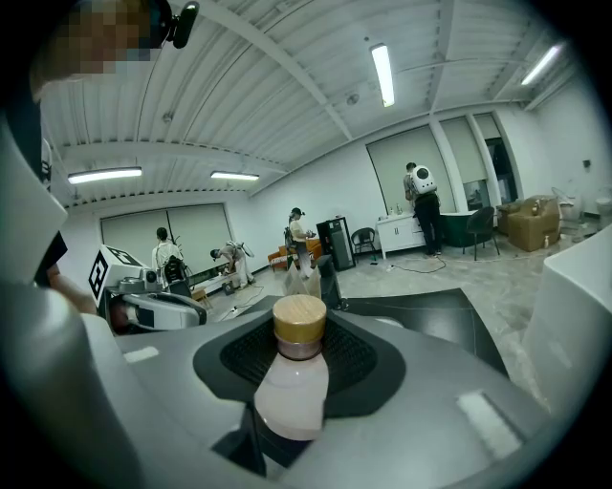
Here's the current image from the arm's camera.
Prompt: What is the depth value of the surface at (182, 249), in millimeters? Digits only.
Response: 3097

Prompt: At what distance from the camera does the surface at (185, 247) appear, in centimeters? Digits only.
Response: 316.1

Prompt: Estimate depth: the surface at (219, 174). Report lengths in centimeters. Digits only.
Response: 232.5

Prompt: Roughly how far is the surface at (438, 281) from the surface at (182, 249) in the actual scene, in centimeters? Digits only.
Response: 511.9

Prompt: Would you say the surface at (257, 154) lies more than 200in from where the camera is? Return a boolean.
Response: False

